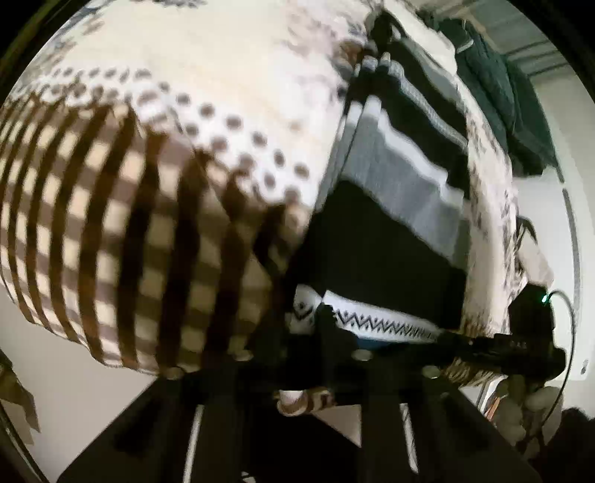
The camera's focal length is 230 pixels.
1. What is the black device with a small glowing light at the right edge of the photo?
Part of a robot arm
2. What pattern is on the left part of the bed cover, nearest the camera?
It has a brown and cream checked pattern.
3. Please tell me the depth of the zigzag hem at column 384, row 324 as seen from the camera. (Unit: cm) Format: JSON
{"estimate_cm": 16.7}
4. Which is farther from the spot the photo was taken from, the point at column 213, row 283 or the point at column 371, row 227? Format: JSON
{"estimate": "point at column 371, row 227"}
5. please estimate depth for the point at column 142, row 284
(Unit: cm) Format: JSON
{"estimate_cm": 10.9}
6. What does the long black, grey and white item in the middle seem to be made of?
Fabric
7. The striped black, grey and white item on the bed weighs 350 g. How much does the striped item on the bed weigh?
350 g
8. Tell me how far it is between the zigzag hem at column 384, row 324 and the point at column 142, row 284. (Unit: cm) Format: JSON
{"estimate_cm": 17.4}
